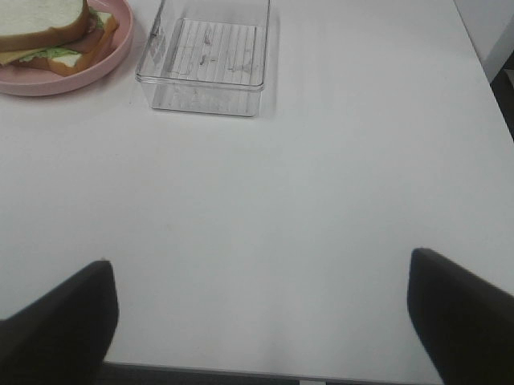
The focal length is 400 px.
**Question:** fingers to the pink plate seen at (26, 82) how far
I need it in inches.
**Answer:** 17.3

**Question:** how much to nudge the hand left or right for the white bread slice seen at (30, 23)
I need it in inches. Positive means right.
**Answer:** -9.3

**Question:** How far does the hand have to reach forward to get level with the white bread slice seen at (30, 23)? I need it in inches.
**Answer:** 14.7

